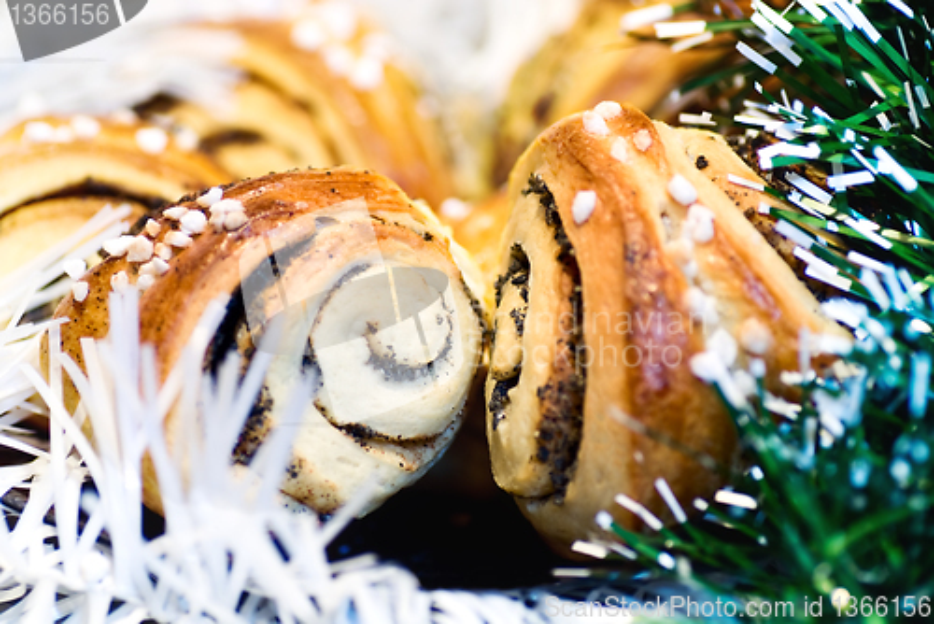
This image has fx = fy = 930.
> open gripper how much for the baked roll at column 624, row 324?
About 2.8 inches.
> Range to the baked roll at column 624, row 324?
Depth: 5.9 inches.
